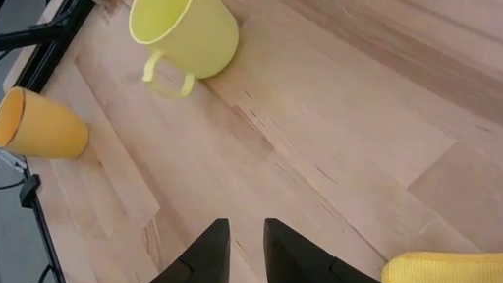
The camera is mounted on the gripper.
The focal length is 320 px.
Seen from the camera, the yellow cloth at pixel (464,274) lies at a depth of 8 inches.
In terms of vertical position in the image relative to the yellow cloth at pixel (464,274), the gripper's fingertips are further up.
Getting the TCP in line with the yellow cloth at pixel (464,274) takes 6 inches to the right and 3 inches down.
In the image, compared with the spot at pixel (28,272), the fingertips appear higher.
